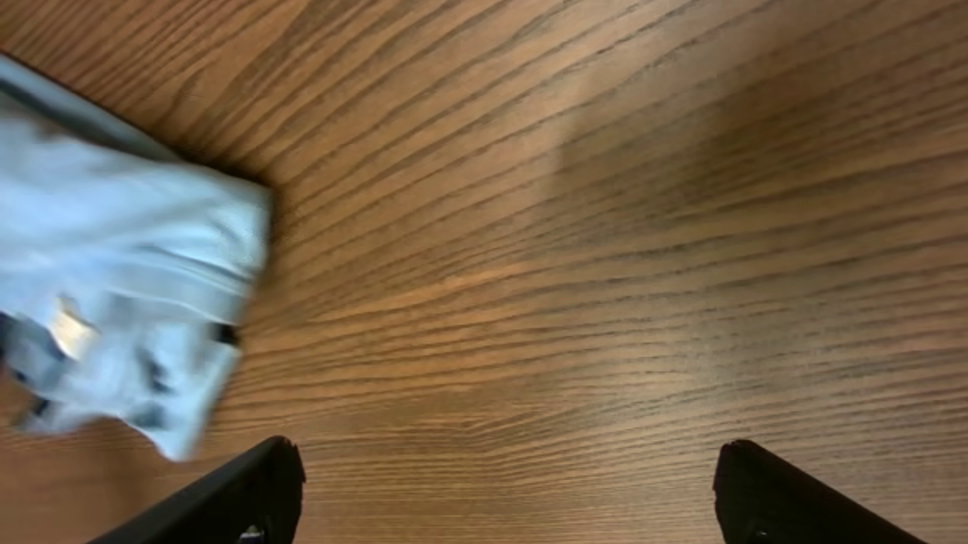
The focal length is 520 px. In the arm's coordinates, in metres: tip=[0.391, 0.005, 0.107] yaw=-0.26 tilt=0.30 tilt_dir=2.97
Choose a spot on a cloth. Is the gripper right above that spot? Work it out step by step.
Cloth: pixel (133, 229)
Where the gripper would land: (599, 240)
Offset right in the picture ~ -0.203 m
Offset up in the picture ~ -0.011 m (measured in the arm's xy plane; from this camera angle, the point appears above the landing spot)
Picture right, in the arm's axes = (cos(yaw), sin(yaw)) = (cos(-0.26), sin(-0.26)) = (0.966, -0.257)
Picture up, in the arm's axes = (-sin(yaw), cos(yaw)) = (0.257, 0.966)
Move = offset right * picture right + offset up * picture up = -0.203 * (0.966, -0.257) + (-0.011) * (0.257, 0.966) = (-0.199, 0.042) m
New position = tip + move = (0.391, 0.005) + (-0.199, 0.042) = (0.192, 0.047) m
Distance to move = sqrt((-0.199)**2 + 0.042**2) = 0.203 m
Lined up (within 0.02 m)? 0.203 >= 0.02, so no
